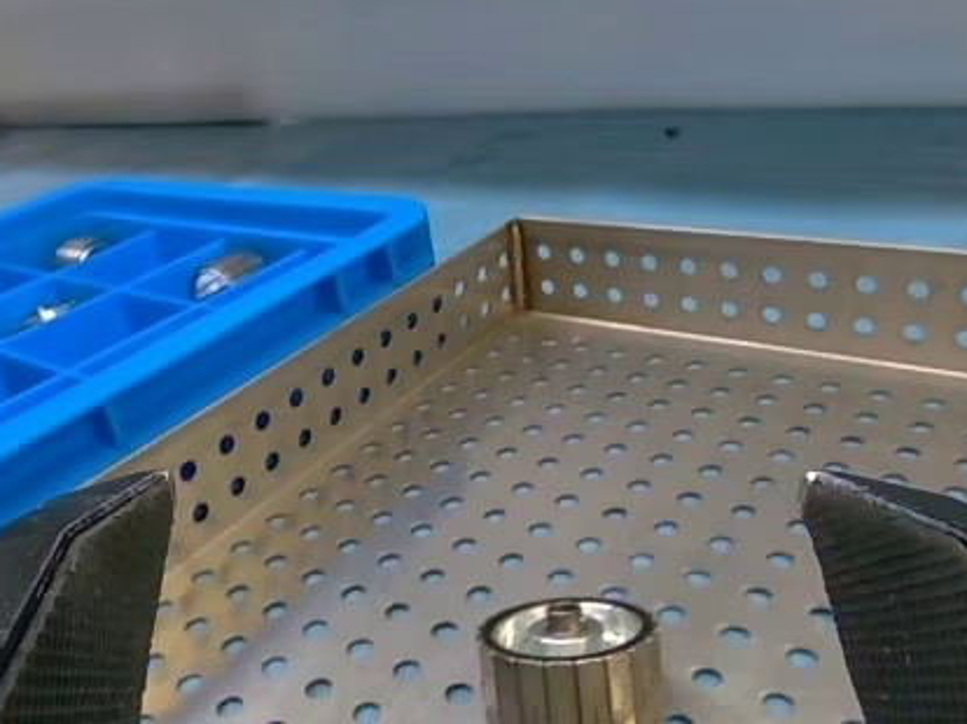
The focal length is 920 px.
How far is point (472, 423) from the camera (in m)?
0.310
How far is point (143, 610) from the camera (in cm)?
8.9
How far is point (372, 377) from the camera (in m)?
0.316
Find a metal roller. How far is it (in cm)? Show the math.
Pixel: (571, 669)
Edge pixels: (483, 685), (658, 678)
Size in pixels = √((658 - 483)² + (685 - 678)²) = 175 px
Real size ≈ 3.3 cm
Depth = focal length · real size / size in pixels = 920 · 3.3 / 175 = 17.3 cm
